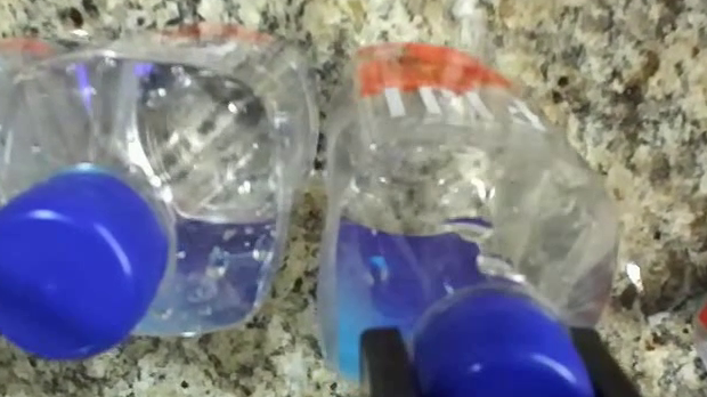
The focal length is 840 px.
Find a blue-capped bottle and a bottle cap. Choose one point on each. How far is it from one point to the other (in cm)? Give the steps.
Blue-capped bottle: pixel (470, 242), depth ~ 18.2 cm
Bottle cap: pixel (495, 359), depth ~ 13.9 cm
Difference in the image plane ~ 2.3 cm
Depth difference = 18.2 - 13.9 = 4.3 cm
Distance = sqrt(difference in the image plane**2 + depth difference**2) = sqrt(2.3**2 + 4.3**2) = 4.9 cm
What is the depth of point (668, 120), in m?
0.299
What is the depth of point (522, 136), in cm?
20.0
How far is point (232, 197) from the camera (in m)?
0.179
